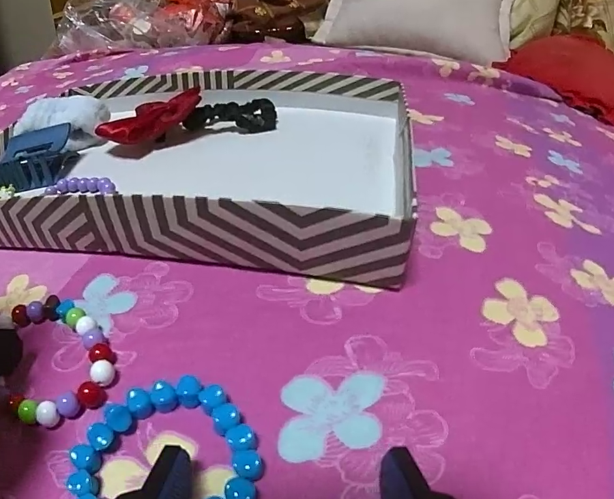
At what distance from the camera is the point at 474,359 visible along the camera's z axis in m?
0.152

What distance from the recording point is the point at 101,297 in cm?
17.7

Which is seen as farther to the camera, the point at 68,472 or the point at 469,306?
the point at 469,306

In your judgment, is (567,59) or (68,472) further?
(567,59)

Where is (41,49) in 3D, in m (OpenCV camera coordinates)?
(-1.018, -0.889, 1.311)

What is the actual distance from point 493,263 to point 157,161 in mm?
228

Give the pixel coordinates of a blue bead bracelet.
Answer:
[241,437]

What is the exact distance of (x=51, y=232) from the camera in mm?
194

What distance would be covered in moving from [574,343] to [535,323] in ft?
0.070

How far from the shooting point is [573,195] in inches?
10.95

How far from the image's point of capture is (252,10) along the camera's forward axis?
32.31 inches

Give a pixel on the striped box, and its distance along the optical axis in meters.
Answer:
(177, 226), 0.179 meters

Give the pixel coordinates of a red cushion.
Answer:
(601, 86)

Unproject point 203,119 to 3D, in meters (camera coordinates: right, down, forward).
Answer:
(-0.079, -0.107, 0.317)

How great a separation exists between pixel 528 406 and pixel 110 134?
31.0 cm

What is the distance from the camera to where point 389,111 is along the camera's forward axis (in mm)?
349

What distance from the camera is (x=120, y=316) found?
0.168 metres

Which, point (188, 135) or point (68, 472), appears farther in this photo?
point (188, 135)

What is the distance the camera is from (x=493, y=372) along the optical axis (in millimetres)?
148

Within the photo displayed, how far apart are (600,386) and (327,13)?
36.75 inches
